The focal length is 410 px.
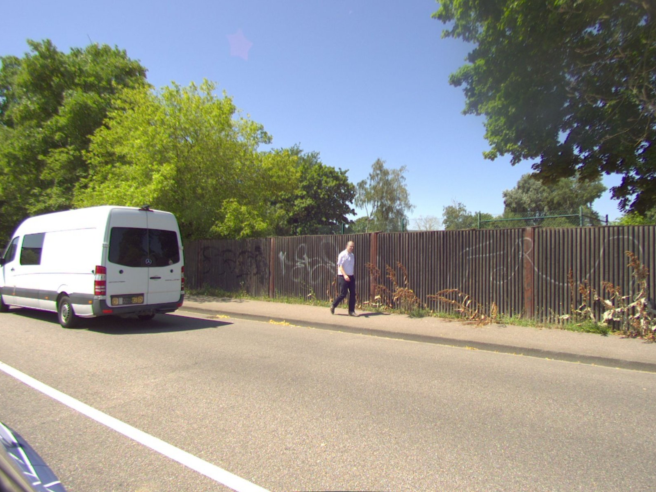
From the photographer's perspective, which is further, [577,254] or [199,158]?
[199,158]

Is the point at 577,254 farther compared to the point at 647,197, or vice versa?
the point at 647,197

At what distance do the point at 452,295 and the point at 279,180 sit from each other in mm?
9990

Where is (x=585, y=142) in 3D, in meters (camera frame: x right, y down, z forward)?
(9.23, -3.59, 14.29)

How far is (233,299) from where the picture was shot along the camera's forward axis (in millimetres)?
13958

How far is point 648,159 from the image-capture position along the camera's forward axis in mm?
14958

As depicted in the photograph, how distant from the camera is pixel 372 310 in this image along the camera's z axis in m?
10.7

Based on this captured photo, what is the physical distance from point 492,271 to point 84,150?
1905cm

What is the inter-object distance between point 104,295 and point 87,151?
14.4m

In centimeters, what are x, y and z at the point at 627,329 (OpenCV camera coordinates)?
(575, 155, 766)

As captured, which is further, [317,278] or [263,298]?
[263,298]

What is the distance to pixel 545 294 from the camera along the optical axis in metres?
8.58

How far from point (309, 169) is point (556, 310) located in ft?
202

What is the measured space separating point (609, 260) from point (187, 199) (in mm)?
13630

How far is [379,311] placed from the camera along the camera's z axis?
34.3 feet

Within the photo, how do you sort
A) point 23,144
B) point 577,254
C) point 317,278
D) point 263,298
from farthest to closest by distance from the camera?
point 23,144, point 263,298, point 317,278, point 577,254

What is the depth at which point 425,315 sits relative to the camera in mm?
9744

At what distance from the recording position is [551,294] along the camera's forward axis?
8.51m

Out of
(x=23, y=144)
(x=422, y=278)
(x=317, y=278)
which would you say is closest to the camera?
(x=422, y=278)

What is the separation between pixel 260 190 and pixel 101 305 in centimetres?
900

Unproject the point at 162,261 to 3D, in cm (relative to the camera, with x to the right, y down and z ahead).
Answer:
(-327, 29, 823)

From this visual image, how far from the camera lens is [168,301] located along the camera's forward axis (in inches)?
329

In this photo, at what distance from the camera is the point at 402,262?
34.9 feet
